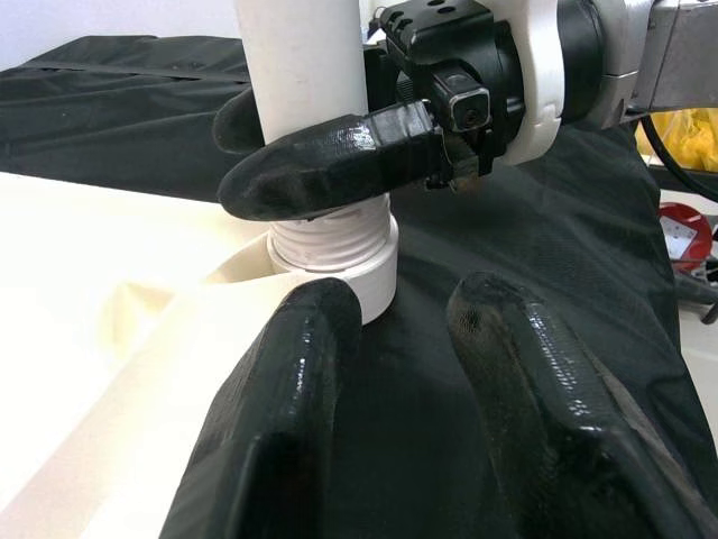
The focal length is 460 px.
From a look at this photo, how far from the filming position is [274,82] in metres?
0.133

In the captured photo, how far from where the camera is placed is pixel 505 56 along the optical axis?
0.138 metres

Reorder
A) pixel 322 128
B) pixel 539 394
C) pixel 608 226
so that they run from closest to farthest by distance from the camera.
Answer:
pixel 539 394 → pixel 322 128 → pixel 608 226

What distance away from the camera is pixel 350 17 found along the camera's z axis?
0.439 feet

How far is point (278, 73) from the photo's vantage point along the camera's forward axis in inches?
5.16

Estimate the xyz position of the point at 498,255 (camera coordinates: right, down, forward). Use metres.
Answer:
(0.067, -0.007, 0.221)

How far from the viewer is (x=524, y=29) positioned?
0.443 feet

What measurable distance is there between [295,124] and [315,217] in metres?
0.029

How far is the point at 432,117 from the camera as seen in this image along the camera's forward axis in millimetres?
136

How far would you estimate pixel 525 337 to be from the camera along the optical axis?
0.067 m

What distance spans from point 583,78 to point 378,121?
7.4 centimetres

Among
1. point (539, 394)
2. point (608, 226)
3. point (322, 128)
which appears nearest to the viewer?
point (539, 394)

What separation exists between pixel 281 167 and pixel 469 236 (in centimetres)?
12.8

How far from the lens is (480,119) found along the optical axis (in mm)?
135

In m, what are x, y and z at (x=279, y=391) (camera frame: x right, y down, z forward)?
(-0.011, 0.016, 0.060)

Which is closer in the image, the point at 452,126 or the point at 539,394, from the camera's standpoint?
the point at 539,394

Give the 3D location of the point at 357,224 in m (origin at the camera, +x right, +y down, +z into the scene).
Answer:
(-0.001, -0.016, 0.155)

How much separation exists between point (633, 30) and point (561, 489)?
146 mm

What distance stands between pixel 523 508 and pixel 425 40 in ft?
0.409

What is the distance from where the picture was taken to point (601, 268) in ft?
0.716

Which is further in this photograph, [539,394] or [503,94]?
[503,94]

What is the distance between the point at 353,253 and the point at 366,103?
0.166 feet

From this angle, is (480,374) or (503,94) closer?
(480,374)
